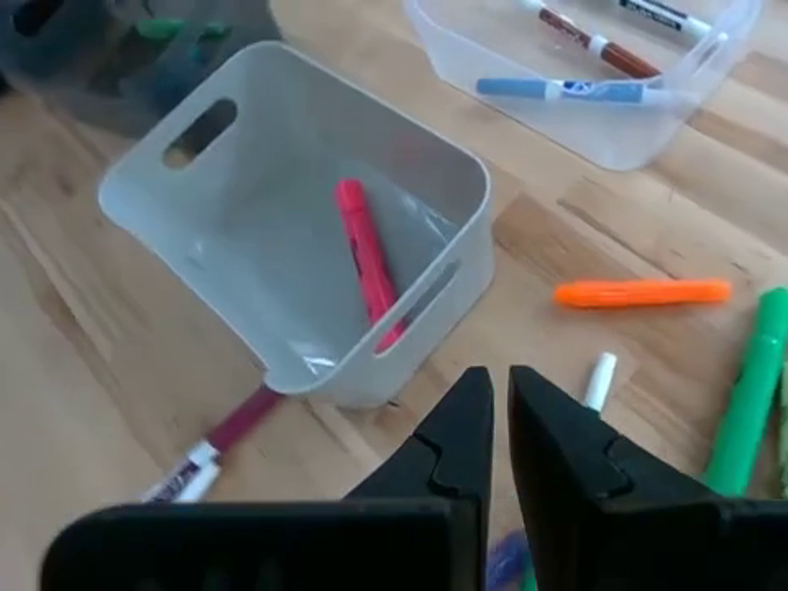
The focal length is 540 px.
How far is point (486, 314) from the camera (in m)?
0.30
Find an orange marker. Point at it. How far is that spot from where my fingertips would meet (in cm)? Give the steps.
Where the fingertips would meet: at (505, 387), depth ≈ 10.9 cm
Orange marker: at (649, 293), depth ≈ 28.0 cm
Forward = object depth - fingertip depth = 28.0 - 10.9 = 17.1 cm
Right of the fingertips ≈ 9.2 cm
Down from the fingertips ≈ -2.0 cm
Distance = √(forward² + right² + down²) = √(17.1² + 9.2² + (-2.0)²) = 19.5 cm
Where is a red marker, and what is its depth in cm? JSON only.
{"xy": [368, 255], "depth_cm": 31.5}
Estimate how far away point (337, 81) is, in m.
0.29
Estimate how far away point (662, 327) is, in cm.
28.1
